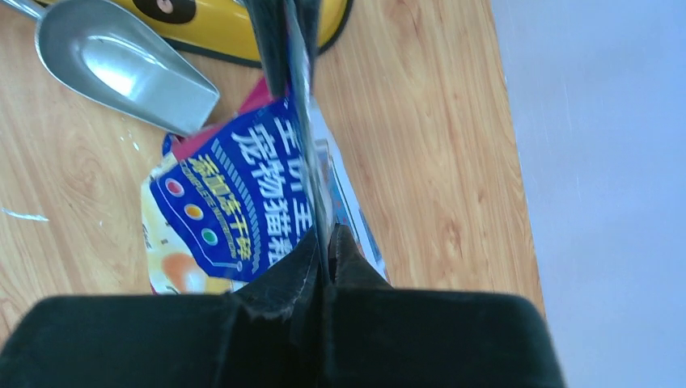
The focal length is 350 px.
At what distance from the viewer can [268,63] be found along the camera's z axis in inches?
3.99

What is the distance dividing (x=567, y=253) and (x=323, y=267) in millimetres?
541

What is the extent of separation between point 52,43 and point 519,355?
37.6cm

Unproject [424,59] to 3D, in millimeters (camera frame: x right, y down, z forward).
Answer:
(112, -175, 456)

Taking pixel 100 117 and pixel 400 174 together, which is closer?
pixel 100 117

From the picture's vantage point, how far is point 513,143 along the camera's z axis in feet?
1.733

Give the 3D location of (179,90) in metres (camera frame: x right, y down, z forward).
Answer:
(-0.150, -0.096, 0.325)

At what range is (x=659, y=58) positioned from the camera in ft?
1.158

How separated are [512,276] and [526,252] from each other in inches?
1.81

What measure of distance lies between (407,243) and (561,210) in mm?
239

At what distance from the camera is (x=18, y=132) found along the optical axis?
296 mm

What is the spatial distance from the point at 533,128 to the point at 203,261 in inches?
18.83

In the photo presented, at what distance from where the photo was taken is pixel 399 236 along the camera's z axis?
45.6cm

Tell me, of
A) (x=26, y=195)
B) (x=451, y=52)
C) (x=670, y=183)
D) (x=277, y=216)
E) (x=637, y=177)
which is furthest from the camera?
(x=451, y=52)

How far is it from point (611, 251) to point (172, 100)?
556mm

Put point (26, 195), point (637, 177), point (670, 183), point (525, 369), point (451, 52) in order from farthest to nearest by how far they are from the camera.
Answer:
1. point (451, 52)
2. point (637, 177)
3. point (670, 183)
4. point (26, 195)
5. point (525, 369)

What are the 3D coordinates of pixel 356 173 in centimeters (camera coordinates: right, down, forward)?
(2.1, -2.3, 42.6)

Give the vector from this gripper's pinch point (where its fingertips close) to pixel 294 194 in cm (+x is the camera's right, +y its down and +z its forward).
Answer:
(-1.8, -1.7, 3.6)

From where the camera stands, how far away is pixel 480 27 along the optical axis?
490 mm

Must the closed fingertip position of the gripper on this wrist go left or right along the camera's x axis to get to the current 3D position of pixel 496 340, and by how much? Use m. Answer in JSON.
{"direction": "right", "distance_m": 0.020}

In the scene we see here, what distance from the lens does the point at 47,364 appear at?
3.1 cm

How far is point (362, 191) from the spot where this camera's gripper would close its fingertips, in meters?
0.284

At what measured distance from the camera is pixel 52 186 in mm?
308

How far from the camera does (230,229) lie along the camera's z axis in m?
0.209

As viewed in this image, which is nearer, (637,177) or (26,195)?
(26,195)

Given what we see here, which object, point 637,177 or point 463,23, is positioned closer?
point 637,177

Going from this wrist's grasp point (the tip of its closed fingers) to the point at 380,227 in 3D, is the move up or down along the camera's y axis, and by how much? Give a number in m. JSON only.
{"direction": "down", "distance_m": 0.027}
